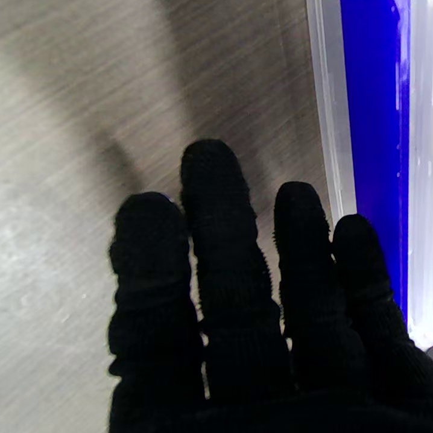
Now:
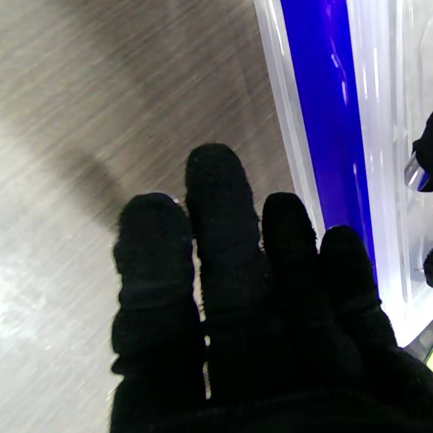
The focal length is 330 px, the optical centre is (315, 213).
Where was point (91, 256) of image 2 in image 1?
hidden
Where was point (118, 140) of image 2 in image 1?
[159, 110]
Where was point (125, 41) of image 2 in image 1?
[176, 10]
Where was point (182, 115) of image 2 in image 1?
[223, 91]
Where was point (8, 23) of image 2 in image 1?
out of view
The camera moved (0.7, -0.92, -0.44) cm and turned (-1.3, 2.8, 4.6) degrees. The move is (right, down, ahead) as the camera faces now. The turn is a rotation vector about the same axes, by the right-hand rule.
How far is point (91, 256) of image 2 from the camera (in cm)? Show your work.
Same point in image 1: hidden, so can't triangulate
Depth by eye ≈ 13.1 cm
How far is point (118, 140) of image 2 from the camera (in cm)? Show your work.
Same point in image 1: (159, 110)
Lens distortion: small
Corrected for the turn = (159, 110) rotated by (1.3, -2.8, -4.6) degrees = (129, 113)
Disparity in y = 113 - 140 = -27 px
Pixels from centre = 113 - 213 = -100 px
Depth = (focal length · move down - pixels from centre · move ahead) / disparity = (330 · (-0.92) - (-100) · (-0.44)) / (-27) = (-303.6 - 44) / (-27) = -347.6 / (-27) = 12.9 cm
